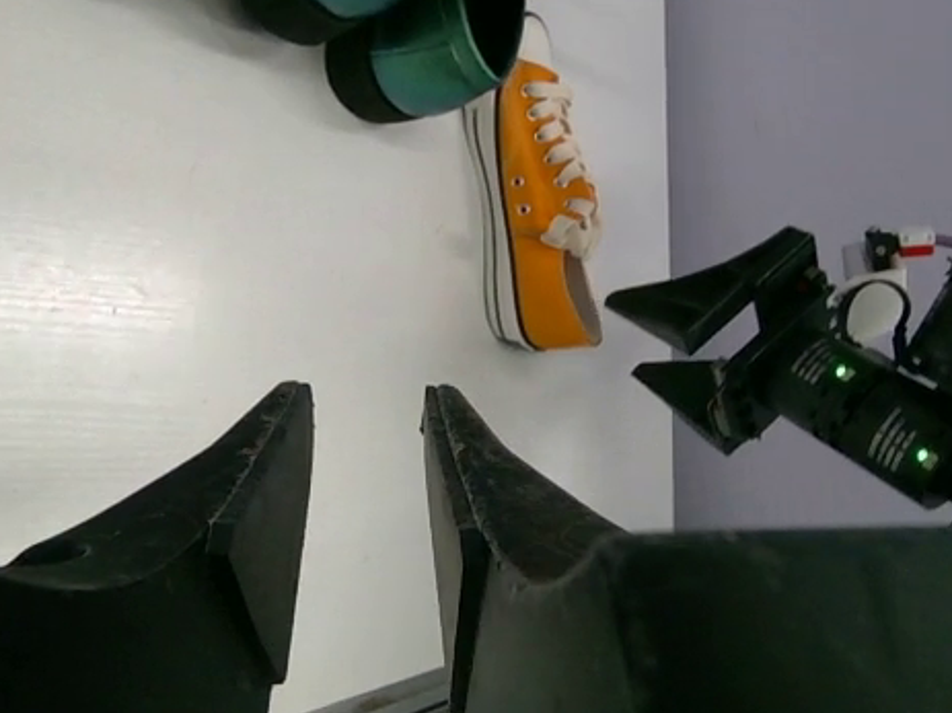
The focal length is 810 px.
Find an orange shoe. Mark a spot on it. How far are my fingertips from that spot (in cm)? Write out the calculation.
Where the fingertips would meet: pixel (366, 397), depth ≈ 14.9 cm
Orange shoe: pixel (537, 190), depth ≈ 55.4 cm
Ahead = object depth - fingertip depth = 55.4 - 14.9 = 40.5 cm
Right of the fingertips ≈ 10.2 cm
Down from the fingertips ≈ -9.9 cm
Total distance = √(ahead² + right² + down²) = √(40.5² + 10.2² + (-9.9)²) = 42.9 cm
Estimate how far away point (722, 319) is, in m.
0.462
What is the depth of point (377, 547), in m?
0.496
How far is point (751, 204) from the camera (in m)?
0.805
